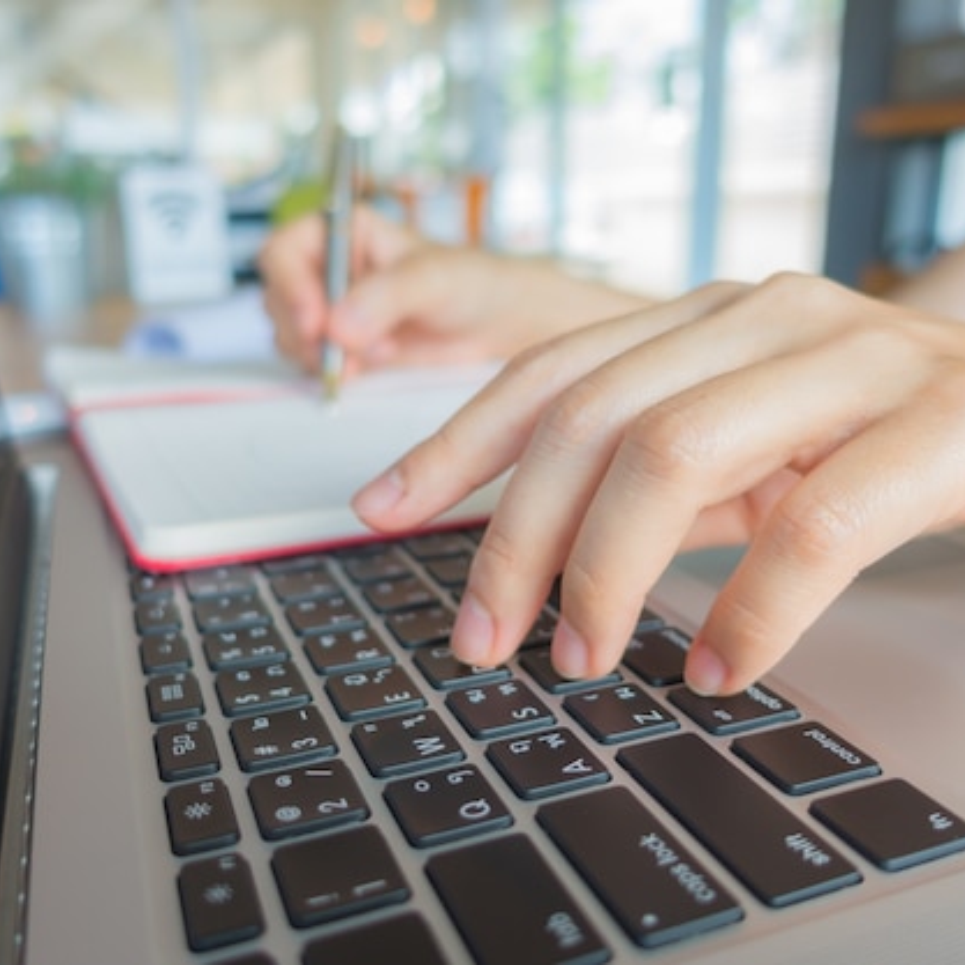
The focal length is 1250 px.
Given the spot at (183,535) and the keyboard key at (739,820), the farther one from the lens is the spot at (183,535).
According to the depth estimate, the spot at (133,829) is seventeen centimetres from the camera.
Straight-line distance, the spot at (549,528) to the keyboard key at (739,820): six centimetres.
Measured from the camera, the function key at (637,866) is sixteen centimetres away.
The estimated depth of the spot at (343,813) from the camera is seventeen centimetres.
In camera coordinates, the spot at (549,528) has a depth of twenty-one centimetres.
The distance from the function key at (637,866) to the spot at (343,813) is four centimetres.
